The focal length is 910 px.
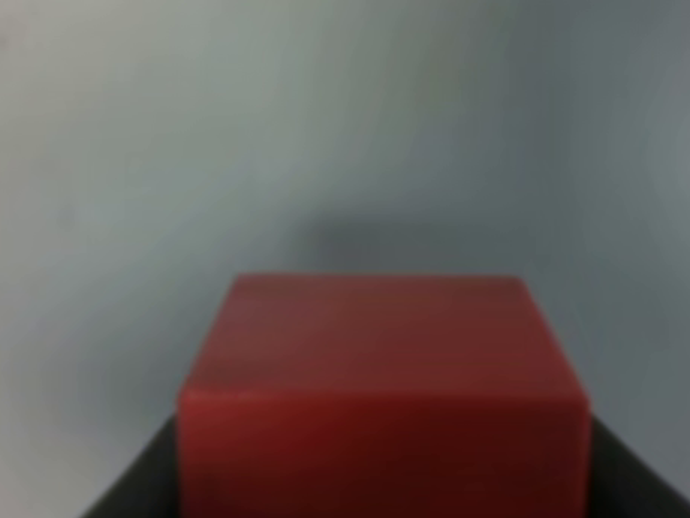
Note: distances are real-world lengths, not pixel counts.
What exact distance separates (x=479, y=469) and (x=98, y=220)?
8.6 cm

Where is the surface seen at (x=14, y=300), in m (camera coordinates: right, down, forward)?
(-0.059, 0.007, 0.163)

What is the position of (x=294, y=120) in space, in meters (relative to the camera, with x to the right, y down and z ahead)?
(-0.009, -0.024, 0.156)

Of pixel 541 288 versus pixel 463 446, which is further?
pixel 541 288

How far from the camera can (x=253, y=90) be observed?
15.4 centimetres

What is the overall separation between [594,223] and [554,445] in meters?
0.074

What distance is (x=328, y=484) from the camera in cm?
10.3

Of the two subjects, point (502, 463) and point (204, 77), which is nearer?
point (502, 463)

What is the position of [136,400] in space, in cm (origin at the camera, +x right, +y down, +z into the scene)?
(-3.9, 2.6, 17.1)

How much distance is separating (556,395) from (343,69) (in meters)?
0.074

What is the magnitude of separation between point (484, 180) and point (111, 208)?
2.59 inches

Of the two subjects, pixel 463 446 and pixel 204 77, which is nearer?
pixel 463 446

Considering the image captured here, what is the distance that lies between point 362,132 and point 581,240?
4.6cm

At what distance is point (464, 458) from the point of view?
0.337 ft

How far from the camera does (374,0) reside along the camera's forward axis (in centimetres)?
15.1

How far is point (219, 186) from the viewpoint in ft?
0.521

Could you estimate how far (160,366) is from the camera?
17.0 cm

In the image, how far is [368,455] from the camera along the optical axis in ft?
0.336

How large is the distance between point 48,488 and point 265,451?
0.023m

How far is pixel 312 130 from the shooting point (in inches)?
6.18

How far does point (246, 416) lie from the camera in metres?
0.101
